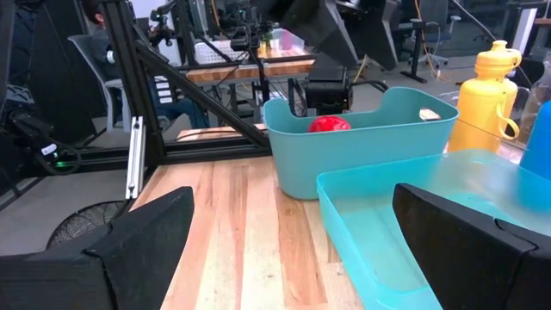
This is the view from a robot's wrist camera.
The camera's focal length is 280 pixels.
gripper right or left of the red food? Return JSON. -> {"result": "left"}
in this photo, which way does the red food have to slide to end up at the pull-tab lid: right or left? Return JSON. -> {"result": "right"}
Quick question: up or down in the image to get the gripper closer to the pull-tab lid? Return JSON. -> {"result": "up"}
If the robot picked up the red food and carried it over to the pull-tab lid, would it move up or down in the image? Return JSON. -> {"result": "up"}
